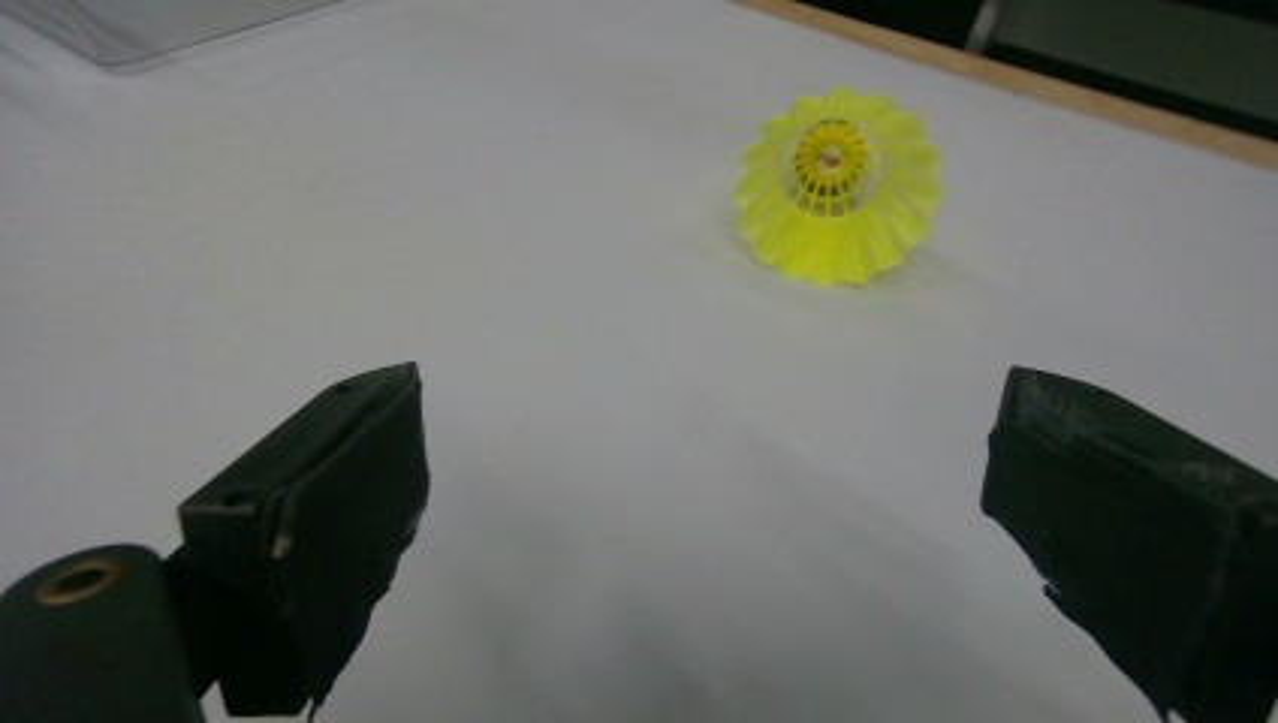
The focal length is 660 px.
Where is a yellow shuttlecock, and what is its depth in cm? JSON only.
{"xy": [836, 197], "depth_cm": 22.0}
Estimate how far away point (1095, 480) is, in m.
0.07
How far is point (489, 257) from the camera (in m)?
0.23
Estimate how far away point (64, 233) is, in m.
0.22
